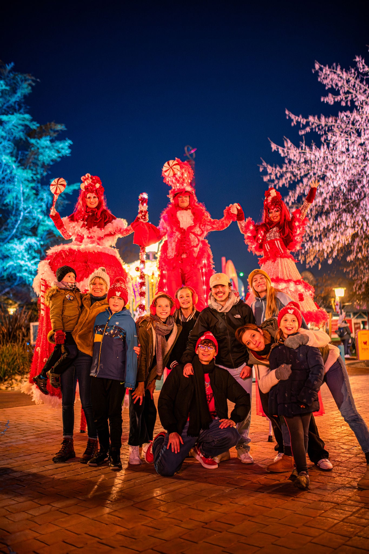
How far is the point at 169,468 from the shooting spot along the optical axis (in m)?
3.79

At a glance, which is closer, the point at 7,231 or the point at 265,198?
the point at 265,198

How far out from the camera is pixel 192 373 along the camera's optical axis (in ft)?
13.5

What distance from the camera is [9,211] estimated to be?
20.2 metres

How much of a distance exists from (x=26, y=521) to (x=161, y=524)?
0.88 m

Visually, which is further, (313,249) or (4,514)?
(313,249)

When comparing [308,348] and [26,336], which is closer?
[308,348]

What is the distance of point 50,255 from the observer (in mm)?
5566

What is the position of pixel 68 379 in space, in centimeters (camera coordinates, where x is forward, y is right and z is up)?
(448, -114, -100)

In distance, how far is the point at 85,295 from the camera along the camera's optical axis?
466 centimetres

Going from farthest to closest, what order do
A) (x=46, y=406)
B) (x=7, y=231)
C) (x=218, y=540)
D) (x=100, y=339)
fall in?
(x=7, y=231) → (x=46, y=406) → (x=100, y=339) → (x=218, y=540)

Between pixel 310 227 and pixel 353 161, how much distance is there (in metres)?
2.20

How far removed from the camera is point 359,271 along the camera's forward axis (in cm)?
1379

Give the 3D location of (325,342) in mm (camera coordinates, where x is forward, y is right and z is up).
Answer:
(3615, 1120, -523)

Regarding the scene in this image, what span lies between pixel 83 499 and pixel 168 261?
11.1ft

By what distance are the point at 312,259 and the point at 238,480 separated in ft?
36.5

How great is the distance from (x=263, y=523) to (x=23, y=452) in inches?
115

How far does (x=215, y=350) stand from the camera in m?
4.14

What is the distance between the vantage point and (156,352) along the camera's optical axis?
14.4 ft

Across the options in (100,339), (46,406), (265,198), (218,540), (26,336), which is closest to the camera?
(218,540)

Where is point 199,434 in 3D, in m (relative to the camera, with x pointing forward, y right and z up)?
(4.01, 0.13, -1.38)

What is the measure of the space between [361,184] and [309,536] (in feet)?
39.7

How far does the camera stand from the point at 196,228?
616cm
